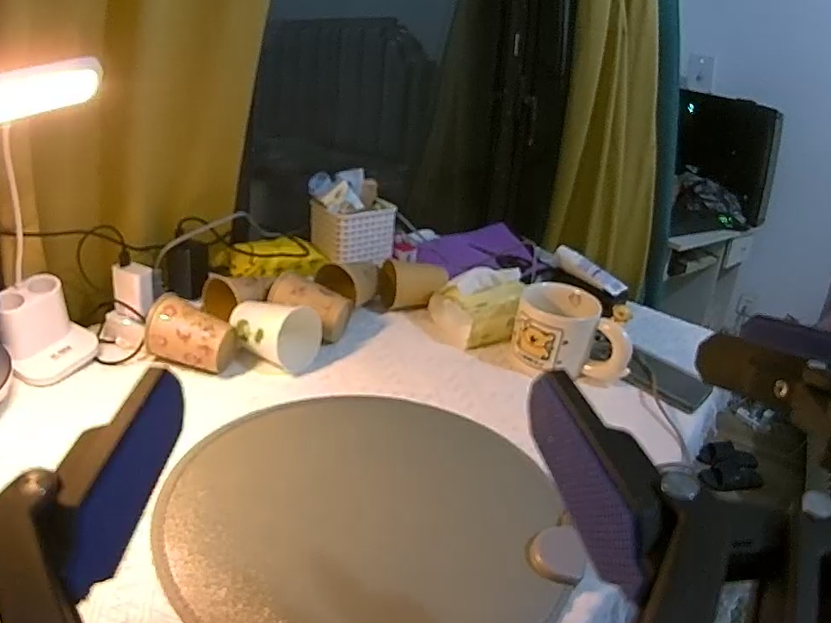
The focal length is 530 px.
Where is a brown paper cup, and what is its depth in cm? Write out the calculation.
Pixel: (291, 291)
Edge pixels: (273, 286), (345, 325)
Apparent span = sqrt((345 - 273)^2 + (325 - 286)^2) = 82 px
True span ≈ 9.6 cm
Depth = focal length * true span / apparent span = 530 * 9.6 / 82 = 62.0 cm
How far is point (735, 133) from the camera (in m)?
1.564
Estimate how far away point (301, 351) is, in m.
0.551
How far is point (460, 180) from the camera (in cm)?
140.7
